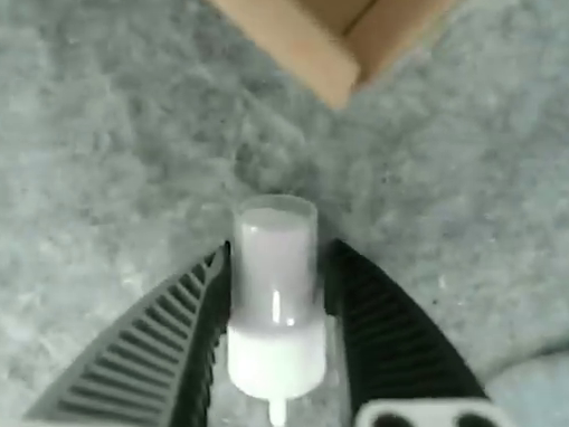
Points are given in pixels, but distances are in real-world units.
Q: Quick check: how far is the spot at (502, 146) from the spot at (84, 386)?
A: Around 94 millimeters.
Q: The spot at (421, 157) — depth?
A: Around 110 millimeters.
Q: Range to the spot at (426, 216)?
A: Around 115 millimeters.
Q: Give me the depth of the spot at (189, 285).
A: Around 112 millimeters.
Q: Which lies at the greater depth: the spot at (58, 104) or the spot at (84, 386)?
A: The spot at (58, 104).
Q: Find out if the spot at (502, 146) is farther than 57 millimeters from the camera
A: Yep.
